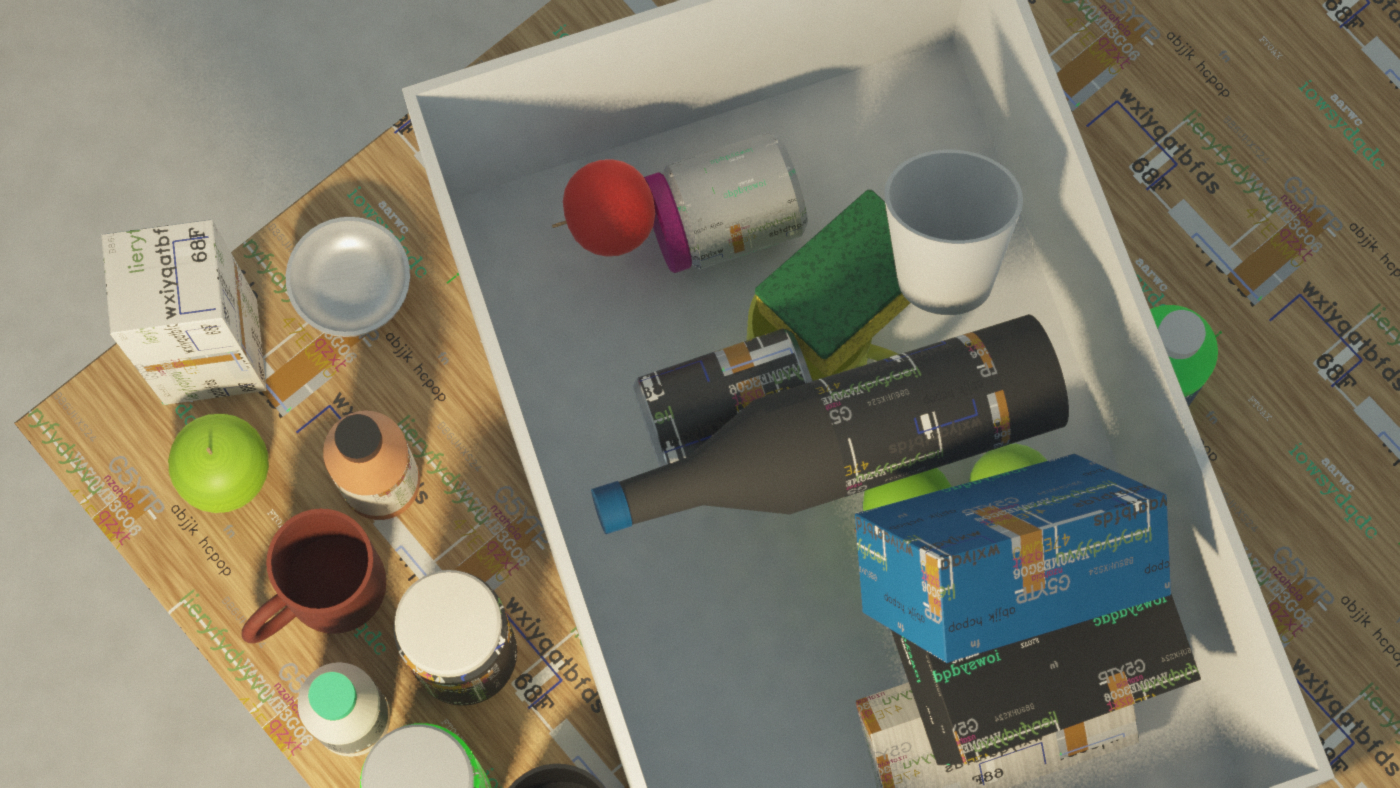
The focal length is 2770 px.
From the viewpoint of this photo, the mug at (320,576) is 1.91 meters away.
From where the picture was taken, the point at (693,2) is about 1.79 meters away.
In this photo, of the point at (26,767) and the sponge at (837,286), the one closer to the camera is the sponge at (837,286).
Looking through the camera, the cup at (950,212) is about 1.81 meters away.
The bottle at (372,465) lies at roughly 1.82 meters from the camera.
The distance of the sponge at (837,286) from the bottle at (372,465) is about 0.33 meters.
The point at (57,168) appears at a camera distance of 2.85 meters.
